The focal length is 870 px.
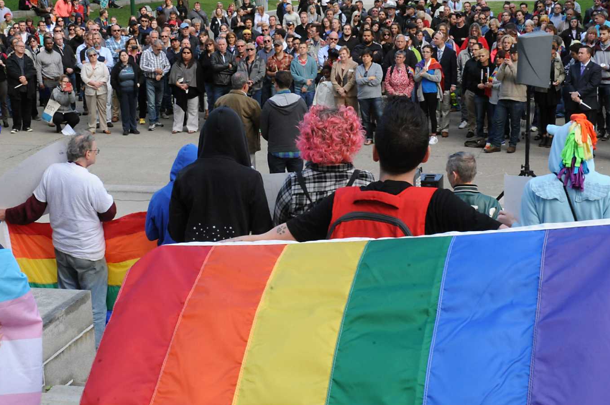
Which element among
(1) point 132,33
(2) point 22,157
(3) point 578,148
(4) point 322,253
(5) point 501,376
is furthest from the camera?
(1) point 132,33

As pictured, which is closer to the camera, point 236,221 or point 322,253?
point 322,253

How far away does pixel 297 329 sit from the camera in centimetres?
370

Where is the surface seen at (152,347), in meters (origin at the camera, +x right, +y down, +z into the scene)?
(-0.65, 0.62, 3.71)

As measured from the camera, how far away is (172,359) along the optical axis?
3666mm

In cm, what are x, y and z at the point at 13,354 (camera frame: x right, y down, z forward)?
(-136, 71, 404)

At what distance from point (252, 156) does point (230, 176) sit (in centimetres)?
711

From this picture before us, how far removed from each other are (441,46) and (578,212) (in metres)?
12.6

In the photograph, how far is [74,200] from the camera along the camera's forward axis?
271 inches

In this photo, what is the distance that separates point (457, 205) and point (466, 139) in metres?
13.0

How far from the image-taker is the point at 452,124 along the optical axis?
18.5 metres

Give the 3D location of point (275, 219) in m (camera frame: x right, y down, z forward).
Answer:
(-0.19, 0.11, 5.73)

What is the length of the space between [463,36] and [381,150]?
19.8 m

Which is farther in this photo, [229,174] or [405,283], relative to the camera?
[229,174]

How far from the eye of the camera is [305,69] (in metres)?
17.2

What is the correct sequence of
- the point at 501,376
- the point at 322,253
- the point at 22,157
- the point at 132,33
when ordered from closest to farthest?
1. the point at 501,376
2. the point at 322,253
3. the point at 22,157
4. the point at 132,33

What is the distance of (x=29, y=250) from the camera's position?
743 centimetres

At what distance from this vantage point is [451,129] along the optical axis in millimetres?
18024

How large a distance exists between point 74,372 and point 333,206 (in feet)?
10.8

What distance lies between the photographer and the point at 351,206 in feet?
13.4

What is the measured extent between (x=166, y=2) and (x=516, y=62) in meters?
18.6

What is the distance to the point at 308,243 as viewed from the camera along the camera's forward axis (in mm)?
4072
